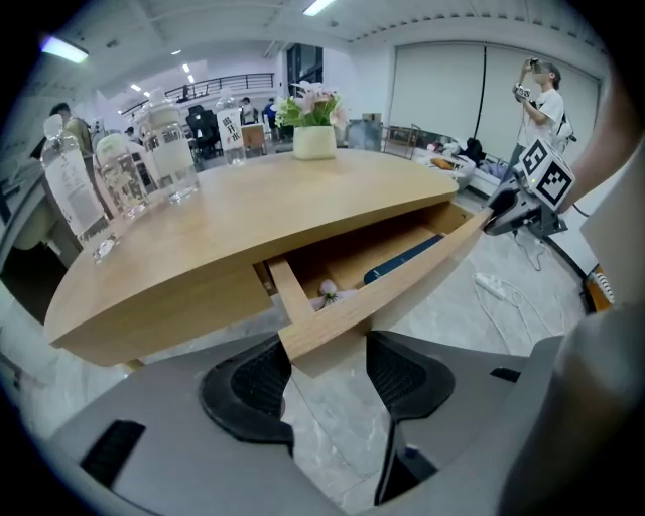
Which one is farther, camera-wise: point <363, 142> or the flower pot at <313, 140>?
point <363, 142>
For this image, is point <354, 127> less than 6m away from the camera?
yes
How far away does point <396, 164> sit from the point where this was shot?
about 0.32m
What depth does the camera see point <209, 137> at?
about 2.23m
